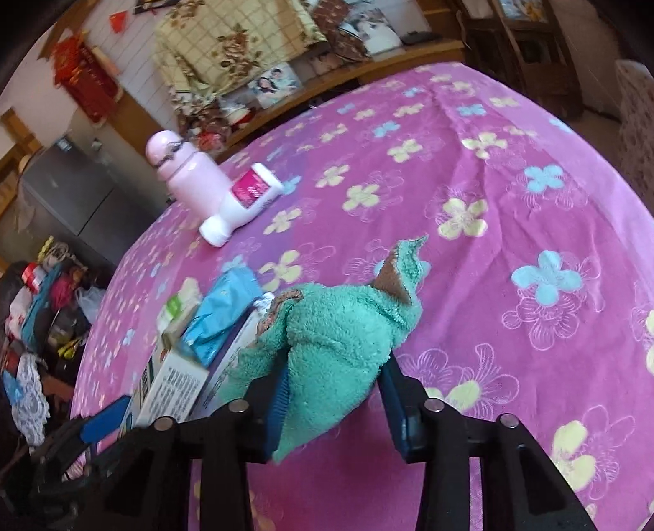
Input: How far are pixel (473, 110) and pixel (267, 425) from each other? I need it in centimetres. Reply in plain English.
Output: A straight line from pixel (473, 110) to pixel (267, 425) would be 34.7 centimeters long.
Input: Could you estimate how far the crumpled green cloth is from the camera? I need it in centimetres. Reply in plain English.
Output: The distance between the lens and the crumpled green cloth is 9.7 centimeters.
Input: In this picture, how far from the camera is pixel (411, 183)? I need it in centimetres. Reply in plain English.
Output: Along the camera's viewing axis, pixel (411, 183) is 20.3 centimeters out.
